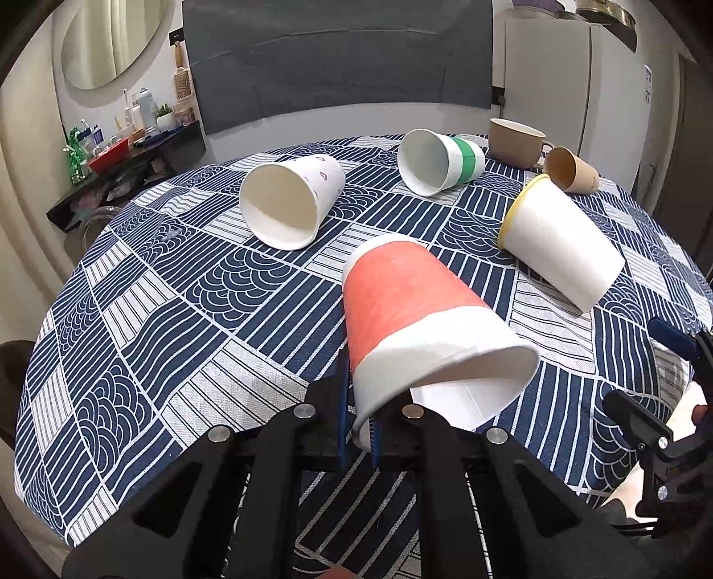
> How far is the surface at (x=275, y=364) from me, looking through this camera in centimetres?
14.9 cm
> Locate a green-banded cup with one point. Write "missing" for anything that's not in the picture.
(x=439, y=163)
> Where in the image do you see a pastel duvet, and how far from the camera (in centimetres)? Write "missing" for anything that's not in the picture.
missing
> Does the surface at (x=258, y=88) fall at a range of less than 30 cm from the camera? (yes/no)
no
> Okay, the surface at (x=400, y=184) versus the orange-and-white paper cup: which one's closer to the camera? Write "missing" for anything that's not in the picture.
the orange-and-white paper cup
